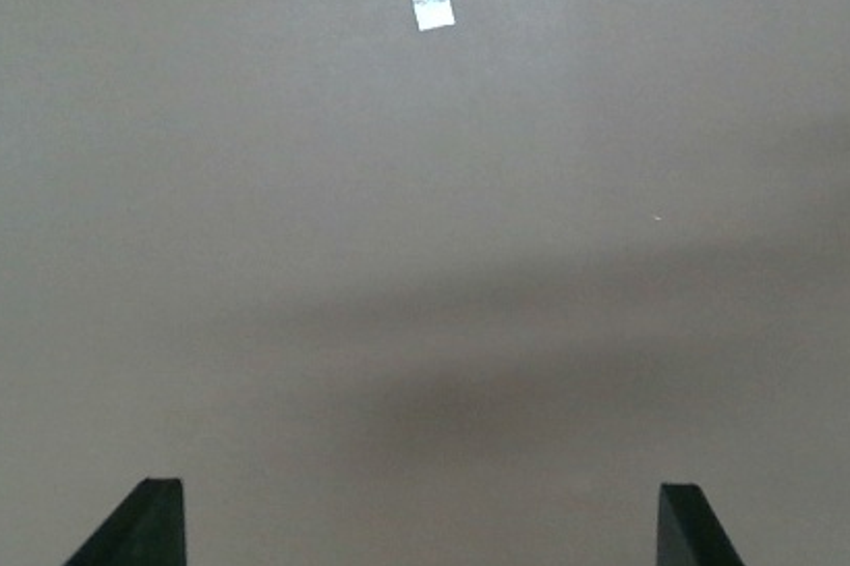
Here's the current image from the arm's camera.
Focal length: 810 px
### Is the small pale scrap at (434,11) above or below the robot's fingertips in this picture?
The small pale scrap at (434,11) appears above the robot's fingertips in the picture.

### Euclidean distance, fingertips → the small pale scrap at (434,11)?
Distance from the claw tips to the small pale scrap at (434,11) is estimated at 41.6 centimeters.

